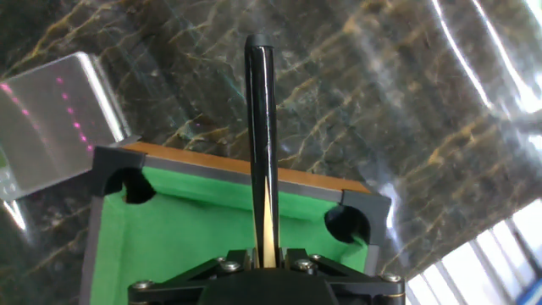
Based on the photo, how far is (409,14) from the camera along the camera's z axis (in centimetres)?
35.8

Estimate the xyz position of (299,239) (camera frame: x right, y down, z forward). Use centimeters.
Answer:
(2.0, 6.9, 29.3)

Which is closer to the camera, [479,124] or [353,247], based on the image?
[353,247]

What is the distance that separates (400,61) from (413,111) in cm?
4.9

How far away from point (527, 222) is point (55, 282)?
46.3 cm

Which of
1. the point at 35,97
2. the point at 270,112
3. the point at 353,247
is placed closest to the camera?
the point at 270,112

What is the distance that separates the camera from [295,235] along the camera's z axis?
29.3cm

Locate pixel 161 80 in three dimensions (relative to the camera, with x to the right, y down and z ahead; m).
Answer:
(-0.106, -0.065, 0.364)

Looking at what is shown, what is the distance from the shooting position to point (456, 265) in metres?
0.378

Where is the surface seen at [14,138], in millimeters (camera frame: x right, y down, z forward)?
(-236, -10, 351)

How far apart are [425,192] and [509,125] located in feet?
0.332

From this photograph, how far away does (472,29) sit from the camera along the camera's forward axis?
359 millimetres

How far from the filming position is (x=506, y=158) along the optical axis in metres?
0.370

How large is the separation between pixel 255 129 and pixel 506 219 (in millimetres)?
330

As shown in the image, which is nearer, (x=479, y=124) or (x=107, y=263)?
(x=107, y=263)

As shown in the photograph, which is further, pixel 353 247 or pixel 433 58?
pixel 433 58

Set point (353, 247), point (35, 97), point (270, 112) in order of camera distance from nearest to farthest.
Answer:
point (270, 112) < point (353, 247) < point (35, 97)

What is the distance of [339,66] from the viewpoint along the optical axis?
1.192 feet

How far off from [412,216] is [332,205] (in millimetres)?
135

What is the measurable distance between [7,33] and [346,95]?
32.5cm

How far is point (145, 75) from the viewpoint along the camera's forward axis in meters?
0.363

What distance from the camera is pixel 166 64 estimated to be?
0.362m

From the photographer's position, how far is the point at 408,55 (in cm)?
36.2
